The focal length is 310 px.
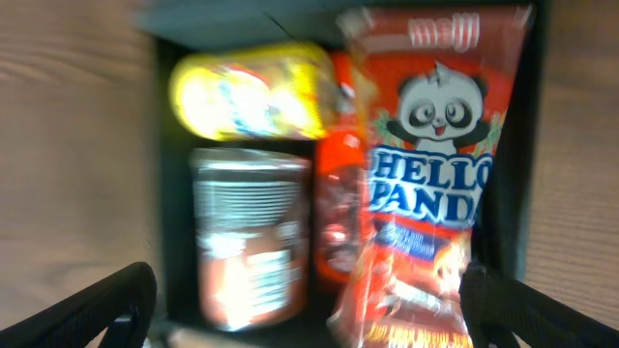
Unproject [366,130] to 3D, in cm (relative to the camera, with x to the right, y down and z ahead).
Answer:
(2.4, -1.7, 12.6)

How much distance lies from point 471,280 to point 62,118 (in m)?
0.375

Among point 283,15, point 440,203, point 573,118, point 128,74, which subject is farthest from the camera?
point 128,74

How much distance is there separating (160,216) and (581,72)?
262mm

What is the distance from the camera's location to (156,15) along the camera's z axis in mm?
164

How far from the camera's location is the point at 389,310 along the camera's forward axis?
0.133 metres

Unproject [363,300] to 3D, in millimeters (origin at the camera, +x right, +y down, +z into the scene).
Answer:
(25, 56, 137)

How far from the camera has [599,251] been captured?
0.184 m

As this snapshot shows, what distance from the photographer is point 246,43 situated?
18.4cm

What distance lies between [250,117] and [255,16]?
2.14 inches

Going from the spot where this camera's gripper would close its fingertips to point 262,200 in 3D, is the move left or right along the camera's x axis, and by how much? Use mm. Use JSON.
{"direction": "left", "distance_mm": 25}

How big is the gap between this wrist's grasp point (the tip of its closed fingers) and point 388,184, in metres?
0.053

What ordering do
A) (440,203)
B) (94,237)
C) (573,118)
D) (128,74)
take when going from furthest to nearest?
(94,237)
(128,74)
(573,118)
(440,203)

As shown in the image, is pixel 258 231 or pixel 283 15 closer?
pixel 283 15

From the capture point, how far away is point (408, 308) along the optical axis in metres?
0.130

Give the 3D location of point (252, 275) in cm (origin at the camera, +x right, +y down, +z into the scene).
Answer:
(-3.2, 6.1, 18.5)

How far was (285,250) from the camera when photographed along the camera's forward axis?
19.1 cm

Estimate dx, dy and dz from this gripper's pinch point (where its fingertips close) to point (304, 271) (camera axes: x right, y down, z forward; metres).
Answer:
(-0.001, 0.028, 0.106)

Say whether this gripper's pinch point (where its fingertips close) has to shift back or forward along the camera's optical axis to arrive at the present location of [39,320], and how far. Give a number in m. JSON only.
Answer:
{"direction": "back", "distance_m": 0.035}

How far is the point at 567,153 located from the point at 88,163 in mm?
388

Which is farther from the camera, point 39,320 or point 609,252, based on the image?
point 609,252

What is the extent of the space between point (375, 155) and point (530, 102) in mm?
128

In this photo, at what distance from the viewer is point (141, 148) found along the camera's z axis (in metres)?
0.283

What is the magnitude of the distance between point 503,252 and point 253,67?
19.3 centimetres

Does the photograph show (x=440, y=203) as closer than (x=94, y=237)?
Yes

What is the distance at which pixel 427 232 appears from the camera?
120mm

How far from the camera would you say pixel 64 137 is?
1.025 feet
